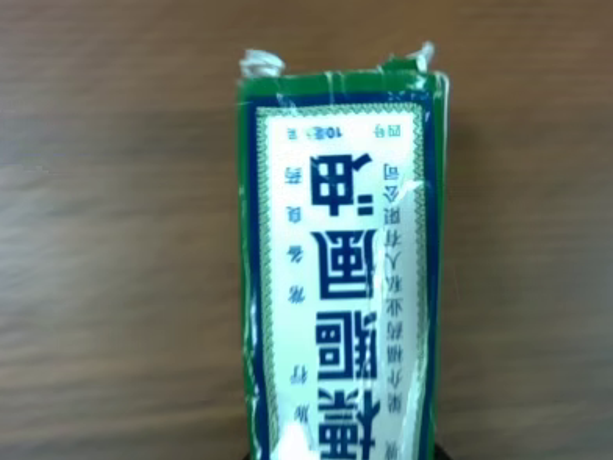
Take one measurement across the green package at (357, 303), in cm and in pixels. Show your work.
Real size ≈ 2.6 cm
Endpoints: (243, 303), (437, 303)
Size in the image = 437 - 243 = 194 px
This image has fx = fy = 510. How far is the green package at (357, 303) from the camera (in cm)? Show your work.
Depth = focal length · real size / size in the image = 510 · 2.6 / 194 = 6.8 cm
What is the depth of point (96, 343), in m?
0.10
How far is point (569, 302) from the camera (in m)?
0.11
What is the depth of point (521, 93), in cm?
10.6
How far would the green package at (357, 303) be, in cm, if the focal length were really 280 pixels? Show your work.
Depth = focal length · real size / size in the image = 280 · 2.6 / 194 = 3.8 cm
